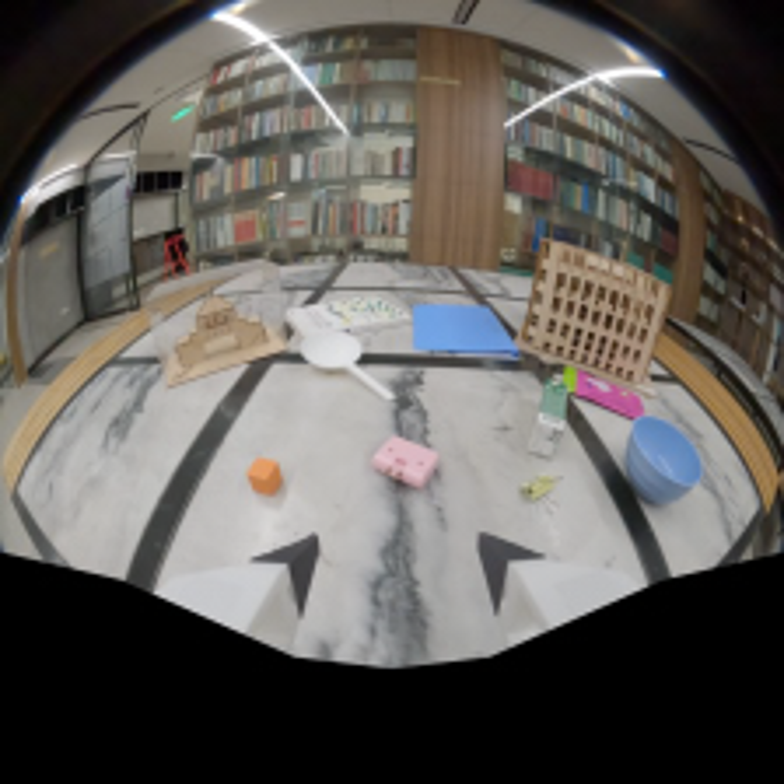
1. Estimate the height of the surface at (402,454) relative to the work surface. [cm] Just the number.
2.1
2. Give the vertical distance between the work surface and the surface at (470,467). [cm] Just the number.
0.0
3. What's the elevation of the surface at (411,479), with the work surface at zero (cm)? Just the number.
1.5
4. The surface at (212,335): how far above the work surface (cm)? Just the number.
6.1
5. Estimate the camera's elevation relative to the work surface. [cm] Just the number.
27.4
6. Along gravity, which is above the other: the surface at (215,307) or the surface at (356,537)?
surface at (215,307)
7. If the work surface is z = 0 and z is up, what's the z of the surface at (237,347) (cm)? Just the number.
1.7
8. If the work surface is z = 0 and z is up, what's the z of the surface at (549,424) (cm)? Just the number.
5.2
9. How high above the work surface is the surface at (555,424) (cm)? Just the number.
5.2
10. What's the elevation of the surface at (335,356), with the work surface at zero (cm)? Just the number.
1.6
